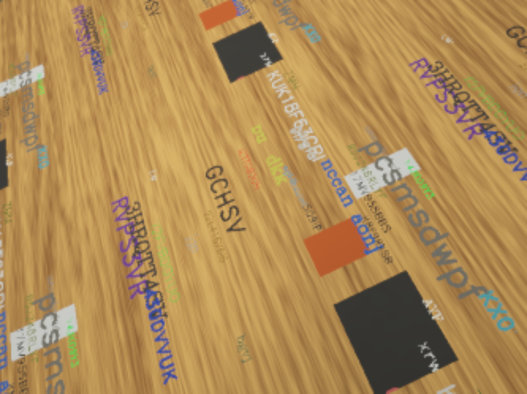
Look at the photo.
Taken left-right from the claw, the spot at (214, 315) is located 1.0 inches to the left.
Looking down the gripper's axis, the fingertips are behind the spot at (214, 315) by 4.4 inches.
